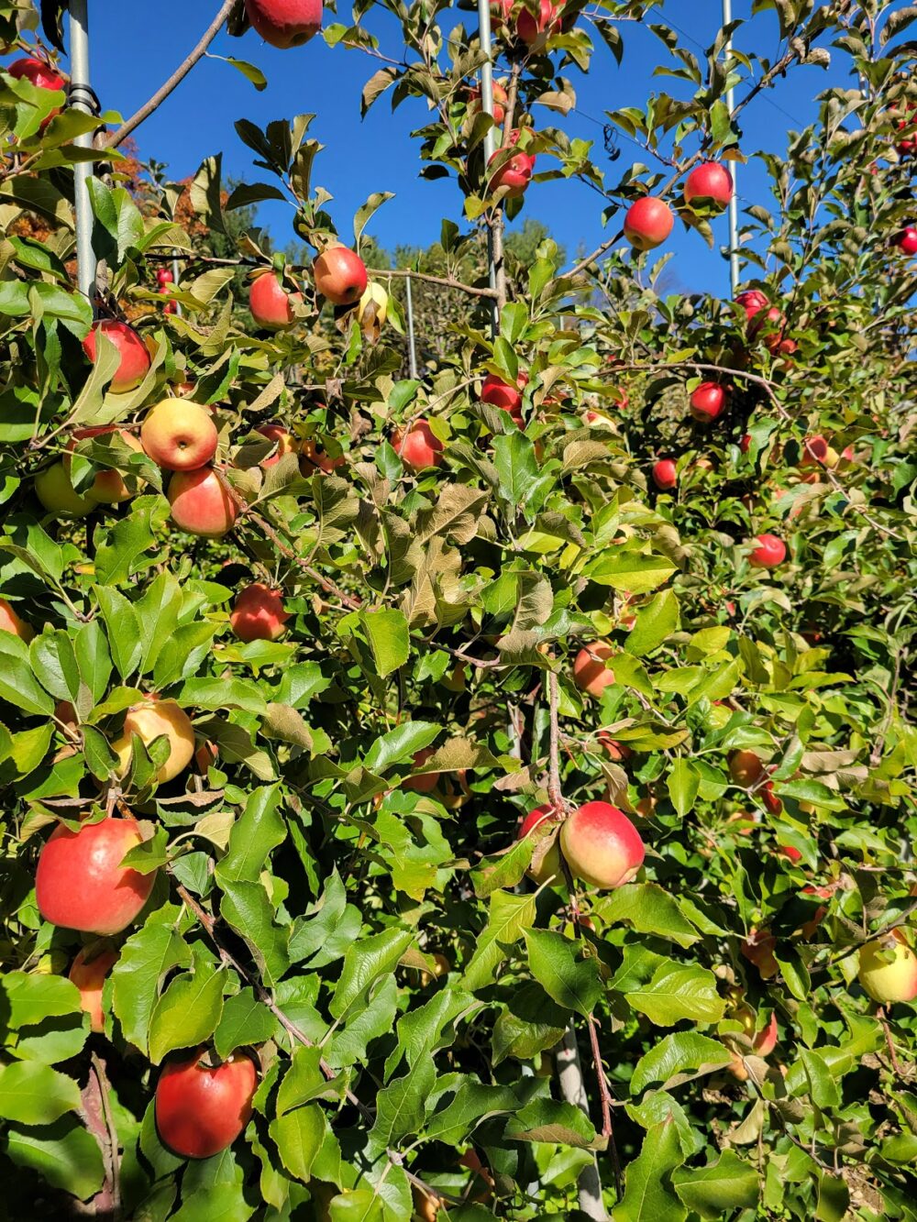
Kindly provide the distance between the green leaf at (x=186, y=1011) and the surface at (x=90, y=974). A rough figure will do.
That's roughly 19cm.
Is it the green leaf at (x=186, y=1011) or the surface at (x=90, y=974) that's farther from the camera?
Looks like the surface at (x=90, y=974).
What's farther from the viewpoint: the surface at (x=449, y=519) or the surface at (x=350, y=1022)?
The surface at (x=449, y=519) lies farther out.
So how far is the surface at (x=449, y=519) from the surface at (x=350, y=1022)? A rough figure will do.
My estimate is 42cm.
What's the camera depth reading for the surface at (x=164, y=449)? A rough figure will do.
It's about 79cm away.
